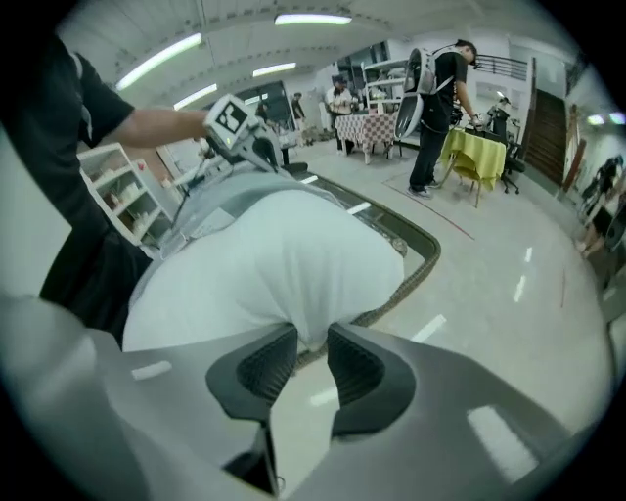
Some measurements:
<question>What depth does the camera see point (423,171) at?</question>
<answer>1161mm.</answer>
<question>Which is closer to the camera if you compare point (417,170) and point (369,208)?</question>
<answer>Point (369,208).</answer>
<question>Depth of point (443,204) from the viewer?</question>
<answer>1220mm.</answer>
